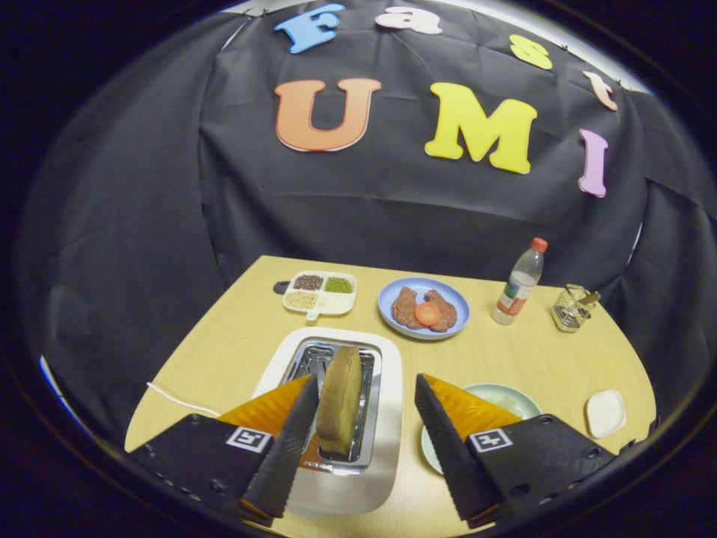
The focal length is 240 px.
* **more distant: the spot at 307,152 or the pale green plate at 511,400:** spot at 307,152
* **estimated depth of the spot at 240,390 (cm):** 28.5
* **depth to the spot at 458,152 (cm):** 58.9
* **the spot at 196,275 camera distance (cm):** 68.2
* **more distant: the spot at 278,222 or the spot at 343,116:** spot at 278,222
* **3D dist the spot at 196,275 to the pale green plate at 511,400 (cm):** 92.1
